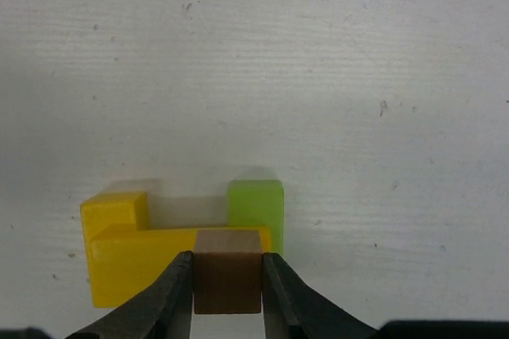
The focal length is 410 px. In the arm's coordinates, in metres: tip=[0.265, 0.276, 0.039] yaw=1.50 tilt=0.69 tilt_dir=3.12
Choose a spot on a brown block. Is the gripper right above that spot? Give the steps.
Brown block: at (228, 283)
Where the gripper would land: (230, 255)
Offset right in the image ≈ 0.000 m
Offset up in the image ≈ -0.008 m
Image right, in the arm's axes = (cos(yaw), sin(yaw)) = (cos(1.50), sin(1.50)) = (0.071, 0.997)
Image up, in the arm's axes = (-sin(yaw), cos(yaw)) = (-0.997, 0.071)
Move = offset right × image right + offset up × image up = 0.000 × (0.071, 0.997) + (-0.008) × (-0.997, 0.071) = (0.008, -0.001) m
Goal = tip + move = (0.265, 0.276) + (0.008, -0.001) = (0.273, 0.275) m
Length of the move = √(0.008² + (-0.001)²) = 0.008 m
Lined up (within 0.02 m)? 0.008 < 0.02, so yes
